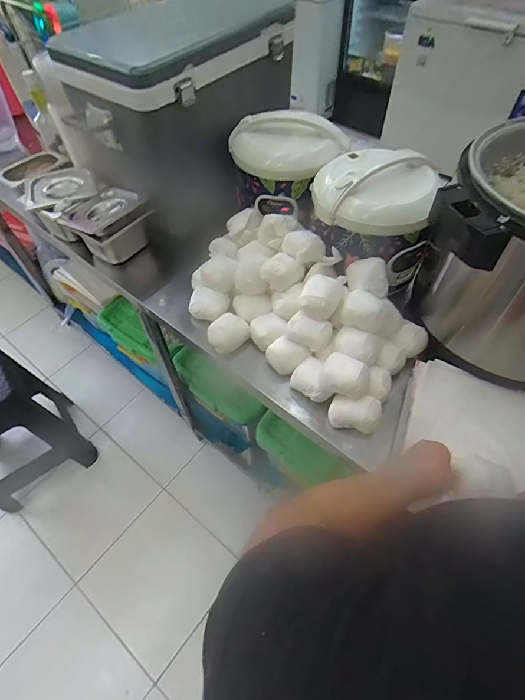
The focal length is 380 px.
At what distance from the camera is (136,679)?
3.802ft

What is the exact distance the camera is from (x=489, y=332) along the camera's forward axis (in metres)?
0.668

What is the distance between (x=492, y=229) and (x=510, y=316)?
0.191m

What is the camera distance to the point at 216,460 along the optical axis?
56.40 inches

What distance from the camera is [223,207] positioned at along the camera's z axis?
2.927 feet

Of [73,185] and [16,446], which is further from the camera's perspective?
[16,446]

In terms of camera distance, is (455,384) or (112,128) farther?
(112,128)

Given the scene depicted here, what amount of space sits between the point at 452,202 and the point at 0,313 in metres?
2.200

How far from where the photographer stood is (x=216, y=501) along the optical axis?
1412 mm

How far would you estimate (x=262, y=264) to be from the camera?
2.515ft

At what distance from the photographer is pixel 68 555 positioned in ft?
4.664

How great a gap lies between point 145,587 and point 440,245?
4.524 feet

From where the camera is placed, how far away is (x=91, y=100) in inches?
30.35

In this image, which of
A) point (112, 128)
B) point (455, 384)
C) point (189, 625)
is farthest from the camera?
point (189, 625)

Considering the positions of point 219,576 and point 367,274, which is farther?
point 219,576

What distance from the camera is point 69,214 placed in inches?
34.89

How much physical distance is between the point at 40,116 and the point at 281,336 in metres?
0.905

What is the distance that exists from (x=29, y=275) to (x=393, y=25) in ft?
7.358

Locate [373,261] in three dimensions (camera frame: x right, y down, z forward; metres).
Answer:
(0.207, -0.166, 0.712)

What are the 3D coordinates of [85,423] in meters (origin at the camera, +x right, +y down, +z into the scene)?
(-0.744, 0.308, 1.599)

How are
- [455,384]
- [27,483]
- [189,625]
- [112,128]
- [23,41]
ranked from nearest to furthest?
1. [455,384]
2. [112,128]
3. [23,41]
4. [189,625]
5. [27,483]

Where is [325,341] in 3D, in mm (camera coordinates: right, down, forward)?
(119, -16, 713)

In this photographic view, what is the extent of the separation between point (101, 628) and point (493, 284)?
1460 mm
